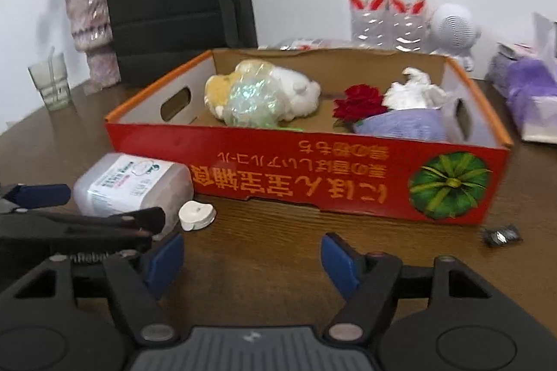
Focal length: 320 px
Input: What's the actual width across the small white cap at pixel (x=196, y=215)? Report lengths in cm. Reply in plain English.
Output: I'd say 3 centimeters.
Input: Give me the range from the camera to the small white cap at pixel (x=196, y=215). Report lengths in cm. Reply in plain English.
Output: The small white cap at pixel (x=196, y=215) sits about 25 centimeters away.
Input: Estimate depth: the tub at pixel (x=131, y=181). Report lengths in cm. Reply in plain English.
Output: Depth: 24 centimeters.
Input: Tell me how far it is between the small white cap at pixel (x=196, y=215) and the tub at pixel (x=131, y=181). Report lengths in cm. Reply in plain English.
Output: I'd say 6 centimeters.
